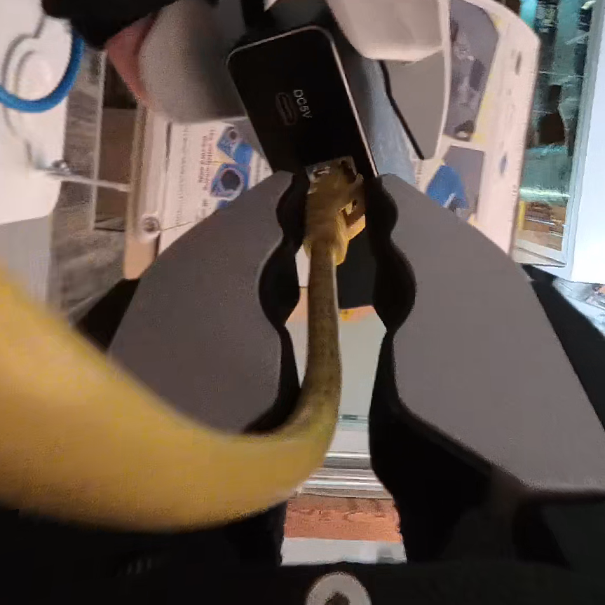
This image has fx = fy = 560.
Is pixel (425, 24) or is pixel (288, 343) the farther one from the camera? pixel (425, 24)
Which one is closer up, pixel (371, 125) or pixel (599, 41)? pixel (371, 125)
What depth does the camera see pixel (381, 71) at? 14.9 centimetres
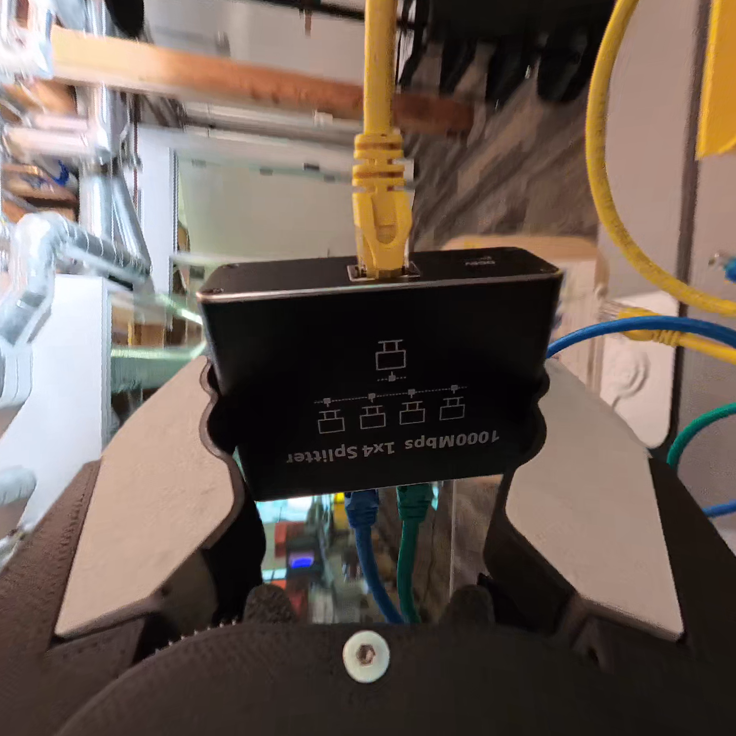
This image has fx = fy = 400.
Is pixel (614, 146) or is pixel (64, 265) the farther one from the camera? pixel (64, 265)
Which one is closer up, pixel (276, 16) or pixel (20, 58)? pixel (20, 58)
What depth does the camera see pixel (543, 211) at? 205.3 centimetres
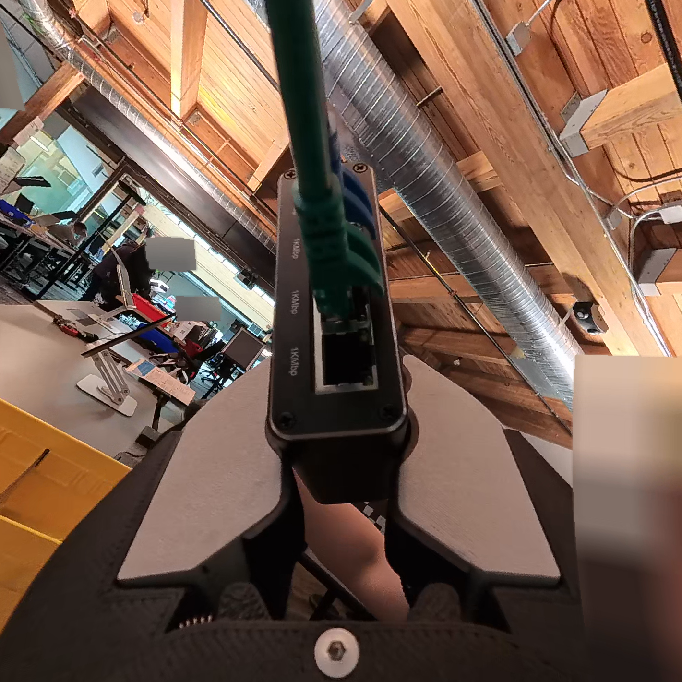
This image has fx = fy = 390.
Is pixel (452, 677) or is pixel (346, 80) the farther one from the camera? pixel (346, 80)
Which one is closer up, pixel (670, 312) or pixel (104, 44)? pixel (670, 312)
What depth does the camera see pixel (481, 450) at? 8.3 centimetres
